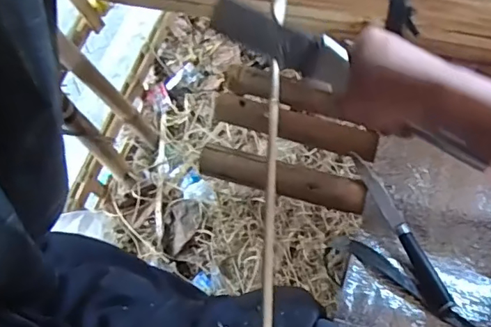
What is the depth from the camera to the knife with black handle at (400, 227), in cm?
63.7
